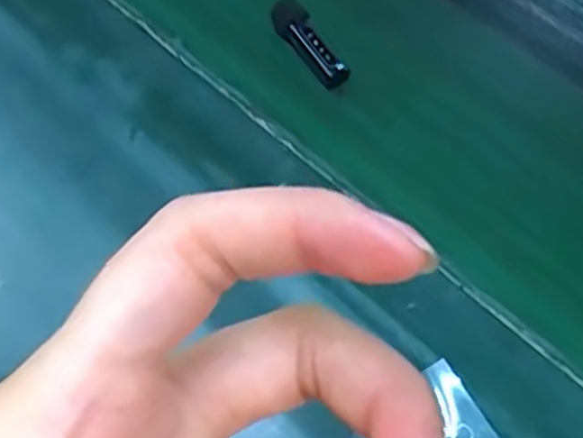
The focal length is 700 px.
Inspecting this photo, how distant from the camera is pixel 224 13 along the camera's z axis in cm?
128.0

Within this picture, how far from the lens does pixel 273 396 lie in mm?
124

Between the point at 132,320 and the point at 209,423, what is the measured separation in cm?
2.9

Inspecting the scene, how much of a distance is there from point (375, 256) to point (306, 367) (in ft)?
0.098

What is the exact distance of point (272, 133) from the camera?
0.395m

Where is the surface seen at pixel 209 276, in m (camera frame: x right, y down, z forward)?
(-0.013, 0.009, 0.107)

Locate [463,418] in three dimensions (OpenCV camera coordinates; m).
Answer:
(0.074, 0.085, 0.300)

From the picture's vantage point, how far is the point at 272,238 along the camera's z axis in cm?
10.5

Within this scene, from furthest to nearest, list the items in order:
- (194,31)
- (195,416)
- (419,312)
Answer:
(194,31)
(419,312)
(195,416)

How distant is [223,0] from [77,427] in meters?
1.261

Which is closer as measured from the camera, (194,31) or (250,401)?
(250,401)

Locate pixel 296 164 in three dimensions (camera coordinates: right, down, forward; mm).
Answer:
(2, -30, 384)

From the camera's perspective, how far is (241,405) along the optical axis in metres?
0.122

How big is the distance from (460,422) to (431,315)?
0.173ft

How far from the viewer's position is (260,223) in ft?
0.345

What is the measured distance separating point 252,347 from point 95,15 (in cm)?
36.1

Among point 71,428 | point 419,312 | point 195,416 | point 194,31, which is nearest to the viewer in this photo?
point 71,428

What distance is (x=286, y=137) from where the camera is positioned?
15.47 inches

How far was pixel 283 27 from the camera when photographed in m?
0.417

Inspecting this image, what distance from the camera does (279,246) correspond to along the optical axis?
0.347ft
